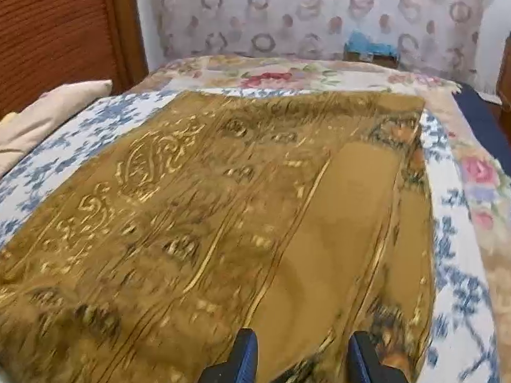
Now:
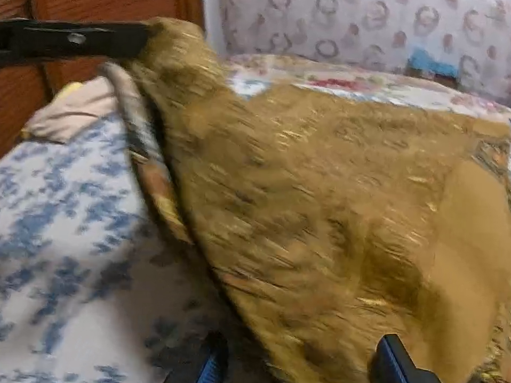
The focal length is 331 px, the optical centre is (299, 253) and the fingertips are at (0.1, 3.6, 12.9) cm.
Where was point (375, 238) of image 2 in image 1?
[224, 239]
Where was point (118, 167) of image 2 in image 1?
[37, 203]
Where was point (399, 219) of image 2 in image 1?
[255, 215]
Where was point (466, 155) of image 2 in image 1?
[355, 136]
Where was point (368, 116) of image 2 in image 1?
[265, 114]
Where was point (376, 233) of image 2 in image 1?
[226, 234]
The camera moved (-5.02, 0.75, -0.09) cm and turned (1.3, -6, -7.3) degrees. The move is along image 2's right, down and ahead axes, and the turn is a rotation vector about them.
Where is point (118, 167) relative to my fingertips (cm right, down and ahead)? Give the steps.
In image 1: (37, 203)
Lens distortion: too large to triangulate
Depth ≈ 28.1 cm
Right of the camera ≈ -17.7 cm
Down from the camera ≈ -8.4 cm
From the fingertips = (right, down, depth) - fingertips = (-17.7, -8.4, 28.1) - (0.1, 3.6, 12.9) = (-17.8, -12.0, 15.2) cm
Between the fingers? no
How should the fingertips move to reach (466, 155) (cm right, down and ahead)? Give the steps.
In image 1: (355, 136)
Lens distortion: too large to triangulate
Depth ≈ 23.7 cm
Right of the camera ≈ 13.7 cm
Down from the camera ≈ -8.0 cm
From the fingertips = (right, down, depth) - fingertips = (13.7, -8.0, 23.7) - (0.1, 3.6, 12.9) = (13.6, -11.6, 10.8) cm
Between the fingers? no
